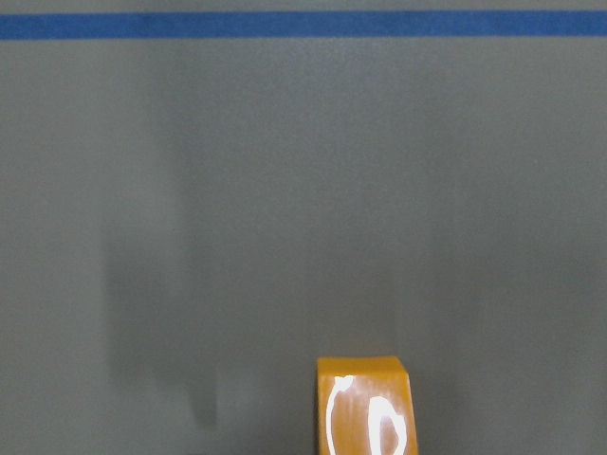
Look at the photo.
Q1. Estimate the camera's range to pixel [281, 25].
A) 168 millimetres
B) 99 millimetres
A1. A

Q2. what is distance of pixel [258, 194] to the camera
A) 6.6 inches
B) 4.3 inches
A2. A

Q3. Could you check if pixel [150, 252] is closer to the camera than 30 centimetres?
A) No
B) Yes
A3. B

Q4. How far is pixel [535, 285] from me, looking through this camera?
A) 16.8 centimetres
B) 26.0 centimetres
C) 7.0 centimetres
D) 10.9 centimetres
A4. A

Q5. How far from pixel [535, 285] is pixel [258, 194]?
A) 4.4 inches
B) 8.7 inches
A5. A

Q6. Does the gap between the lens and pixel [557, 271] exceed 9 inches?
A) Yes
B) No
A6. B

